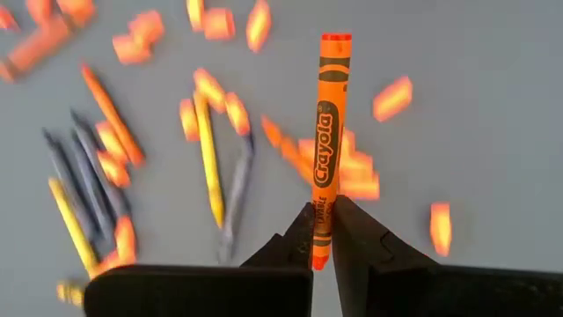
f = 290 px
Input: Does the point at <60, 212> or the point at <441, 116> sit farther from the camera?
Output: The point at <60, 212>.
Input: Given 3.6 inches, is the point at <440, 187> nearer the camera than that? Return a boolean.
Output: False
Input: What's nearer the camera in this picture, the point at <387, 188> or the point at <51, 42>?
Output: The point at <387, 188>.
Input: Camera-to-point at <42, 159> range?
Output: 8.8 inches.
